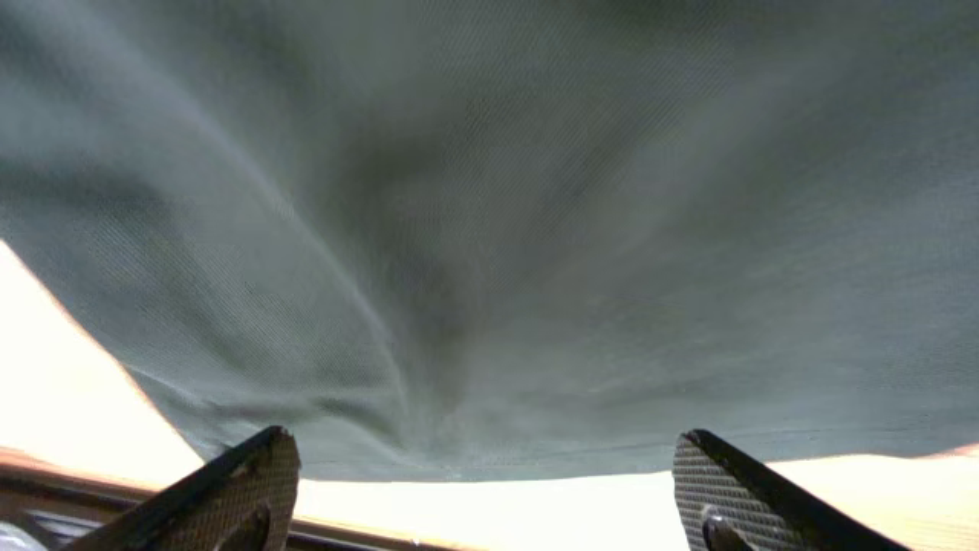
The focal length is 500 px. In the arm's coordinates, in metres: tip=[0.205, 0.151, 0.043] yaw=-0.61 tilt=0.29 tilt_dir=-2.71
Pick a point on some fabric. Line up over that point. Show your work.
Fabric: at (491, 238)
Where the gripper would land: (513, 287)
Offset right in the image ≈ -0.007 m
Offset up in the image ≈ 0.015 m
Image right, in the arm's axes = (cos(yaw), sin(yaw)) = (cos(-0.61), sin(-0.61)) = (0.820, -0.573)
Image up, in the arm's axes = (-sin(yaw), cos(yaw)) = (0.573, 0.820)
Move = offset right · image right + offset up · image up = -0.007 · (0.820, -0.573) + 0.015 · (0.573, 0.820) = (0.003, 0.016) m
Target = tip + move = (0.205, 0.151) + (0.003, 0.016) = (0.208, 0.167) m
Distance to move = √(0.003² + 0.016²) = 0.016 m
Lined up before moving (within 0.02 m)? 0.016 < 0.02, so yes
